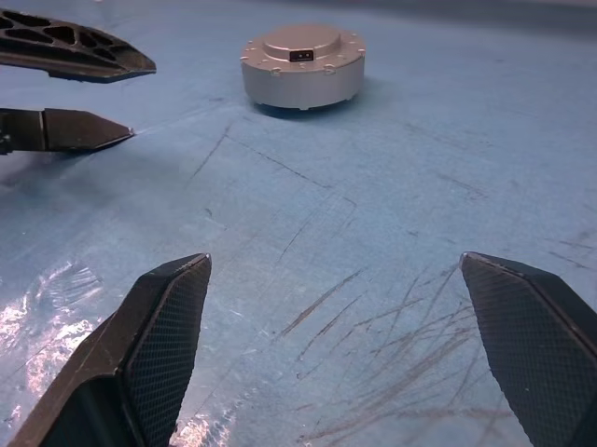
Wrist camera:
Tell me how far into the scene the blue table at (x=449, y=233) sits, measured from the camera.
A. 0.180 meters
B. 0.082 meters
A
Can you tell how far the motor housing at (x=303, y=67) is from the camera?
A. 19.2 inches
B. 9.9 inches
B
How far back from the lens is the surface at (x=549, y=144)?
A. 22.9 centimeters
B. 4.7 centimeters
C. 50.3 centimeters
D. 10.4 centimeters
A
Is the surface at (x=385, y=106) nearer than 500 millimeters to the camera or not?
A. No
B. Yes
B
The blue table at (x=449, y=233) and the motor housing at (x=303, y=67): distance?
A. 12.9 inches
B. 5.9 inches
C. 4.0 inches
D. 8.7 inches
B
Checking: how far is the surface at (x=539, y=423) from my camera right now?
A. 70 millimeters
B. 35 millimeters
A
